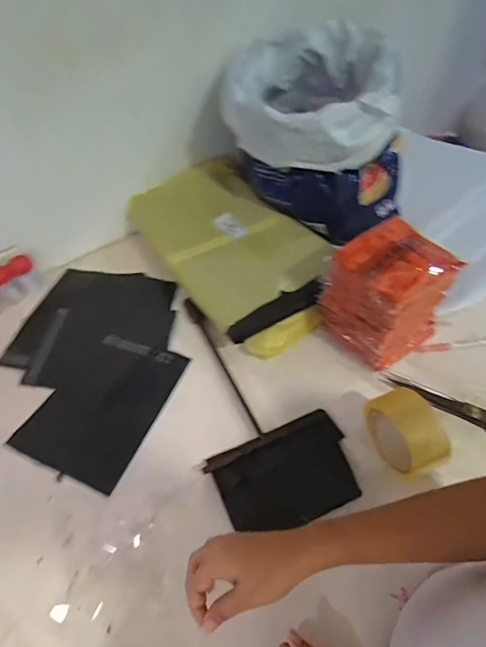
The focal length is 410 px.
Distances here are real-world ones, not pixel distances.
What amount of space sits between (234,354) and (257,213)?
0.957 ft

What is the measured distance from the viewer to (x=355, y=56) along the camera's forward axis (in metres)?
0.716

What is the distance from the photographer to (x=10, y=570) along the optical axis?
1.604 feet

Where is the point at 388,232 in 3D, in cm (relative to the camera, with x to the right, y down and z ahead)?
(20.7, -13.0, 57.8)

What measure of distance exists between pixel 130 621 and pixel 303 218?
653 millimetres

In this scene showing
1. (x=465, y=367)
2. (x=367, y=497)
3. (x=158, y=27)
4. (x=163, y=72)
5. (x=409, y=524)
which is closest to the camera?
(x=409, y=524)

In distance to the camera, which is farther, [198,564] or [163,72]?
[163,72]

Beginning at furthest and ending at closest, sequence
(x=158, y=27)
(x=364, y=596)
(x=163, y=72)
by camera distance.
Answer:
1. (x=163, y=72)
2. (x=158, y=27)
3. (x=364, y=596)

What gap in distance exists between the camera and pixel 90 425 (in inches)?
26.89

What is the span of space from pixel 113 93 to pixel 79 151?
197 mm

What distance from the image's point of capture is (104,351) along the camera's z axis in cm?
69.2

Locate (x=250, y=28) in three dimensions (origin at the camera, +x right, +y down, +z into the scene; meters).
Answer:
(0.015, -0.585, 0.806)

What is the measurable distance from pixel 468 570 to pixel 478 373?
0.330 meters

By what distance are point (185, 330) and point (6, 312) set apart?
0.325 m

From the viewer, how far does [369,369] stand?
61.9 cm

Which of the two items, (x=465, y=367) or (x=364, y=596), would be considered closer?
(x=364, y=596)

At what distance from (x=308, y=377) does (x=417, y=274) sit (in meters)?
0.212

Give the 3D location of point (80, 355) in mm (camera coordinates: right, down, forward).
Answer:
(-271, 53, 680)

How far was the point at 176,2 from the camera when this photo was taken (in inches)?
35.04

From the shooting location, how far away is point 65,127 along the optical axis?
1192mm

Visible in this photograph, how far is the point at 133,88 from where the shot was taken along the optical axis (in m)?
1.138

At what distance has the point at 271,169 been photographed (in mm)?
699

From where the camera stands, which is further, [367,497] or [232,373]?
[232,373]
